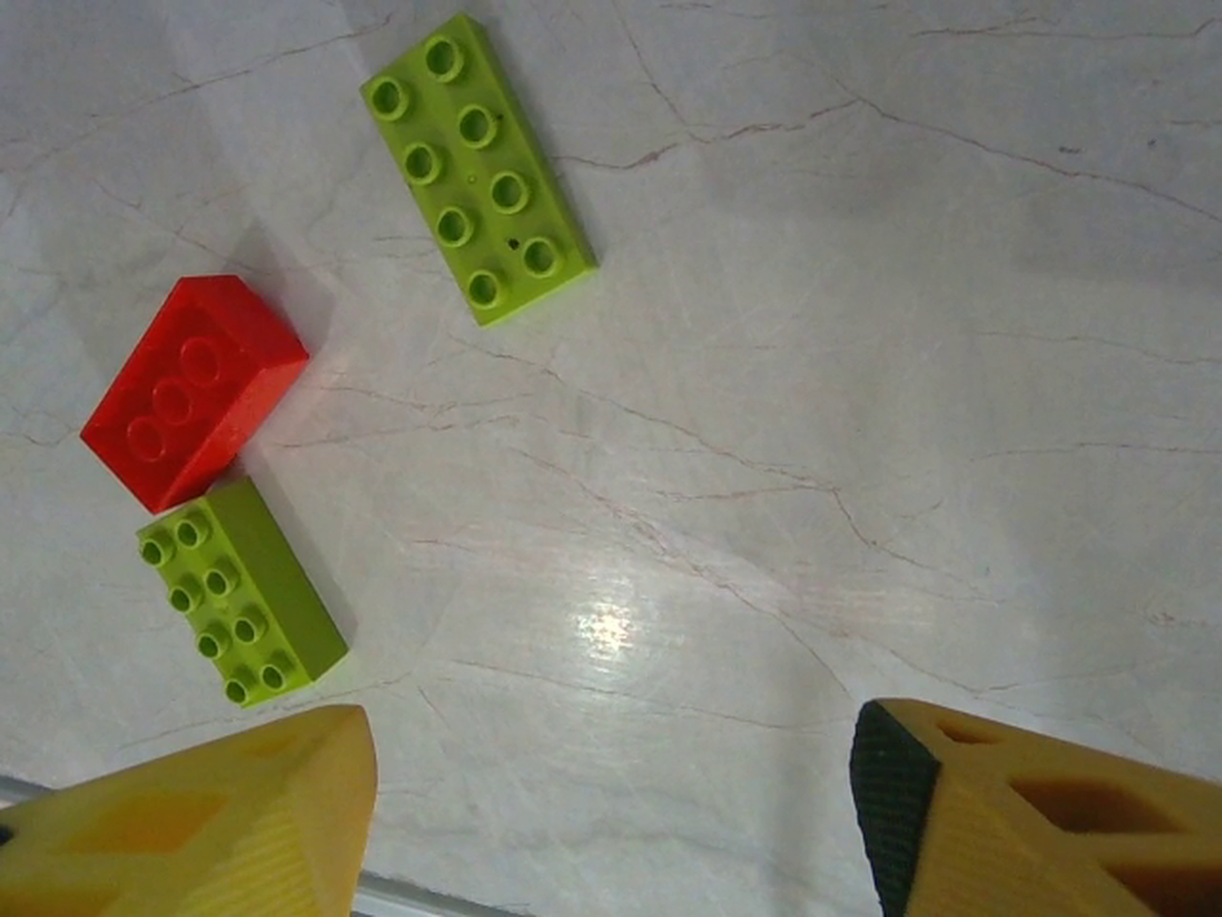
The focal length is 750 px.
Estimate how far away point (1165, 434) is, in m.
0.158
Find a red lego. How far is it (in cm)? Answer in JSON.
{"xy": [218, 358], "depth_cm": 19.2}
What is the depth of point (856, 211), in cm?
16.3
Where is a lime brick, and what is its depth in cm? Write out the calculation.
Location: (443, 106)
Edges: (415, 47), (540, 297)
Span in the image = √((540 - 415)² + (297 - 47)²) = 280 px
Actual span ≈ 6.2 cm
Depth = focal length × actual span / span in the image = 750 × 6.2 / 280 = 16.6 cm
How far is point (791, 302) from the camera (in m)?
0.172
